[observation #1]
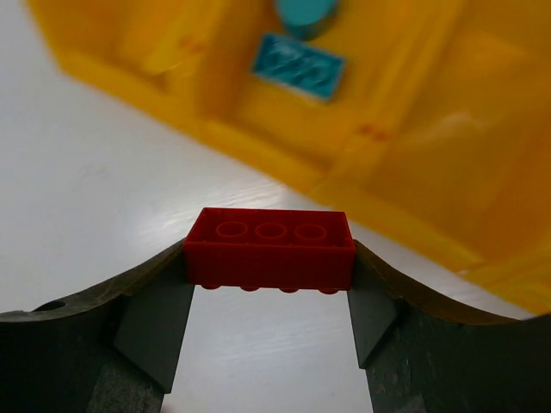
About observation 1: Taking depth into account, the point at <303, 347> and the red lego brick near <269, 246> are 20.2 cm apart.
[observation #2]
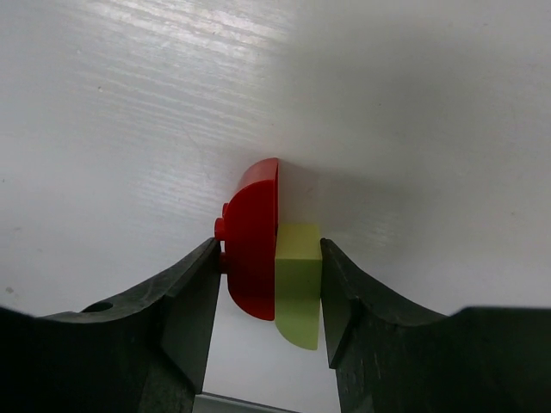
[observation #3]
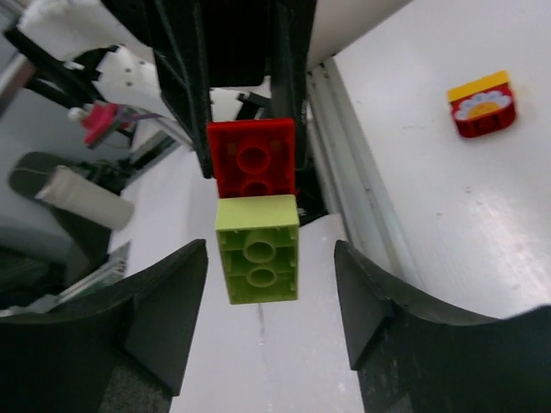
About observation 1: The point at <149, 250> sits 30.4 cm from the camera.
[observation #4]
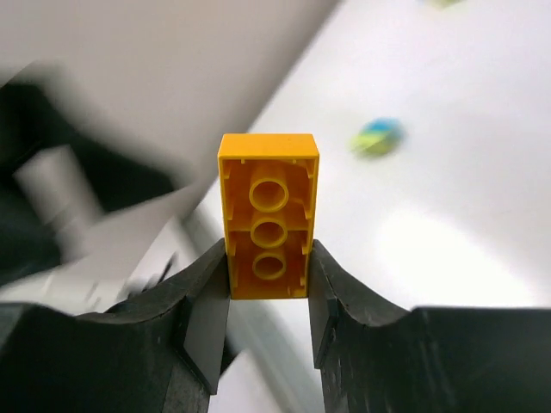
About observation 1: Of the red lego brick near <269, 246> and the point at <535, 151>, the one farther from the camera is the point at <535, 151>.
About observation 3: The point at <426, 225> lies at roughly 38.3 cm from the camera.
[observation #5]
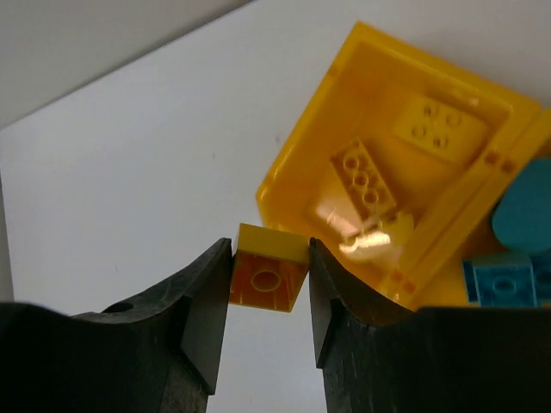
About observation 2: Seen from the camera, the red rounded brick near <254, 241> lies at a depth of 12.9 cm.
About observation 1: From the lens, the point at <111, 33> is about 28.2 cm away.
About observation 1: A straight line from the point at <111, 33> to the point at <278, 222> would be 25.0 cm long.
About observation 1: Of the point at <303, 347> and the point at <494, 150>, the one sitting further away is the point at <303, 347>.
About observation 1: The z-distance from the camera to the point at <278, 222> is 14.3 cm.
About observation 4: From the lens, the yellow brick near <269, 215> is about 11.5 cm away.
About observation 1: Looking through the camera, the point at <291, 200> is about 28.1 cm away.
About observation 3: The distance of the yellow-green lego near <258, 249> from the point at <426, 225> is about 29.6 cm.
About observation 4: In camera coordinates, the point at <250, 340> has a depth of 50.6 cm.
